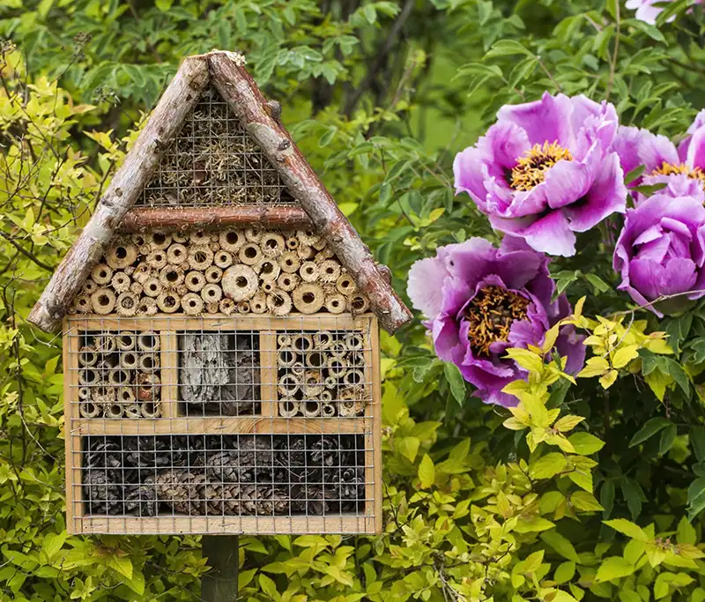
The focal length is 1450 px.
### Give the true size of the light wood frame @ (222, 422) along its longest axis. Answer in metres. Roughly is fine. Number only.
0.3

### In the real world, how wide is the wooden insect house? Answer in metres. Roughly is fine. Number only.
0.3

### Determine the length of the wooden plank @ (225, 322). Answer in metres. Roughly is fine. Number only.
0.3

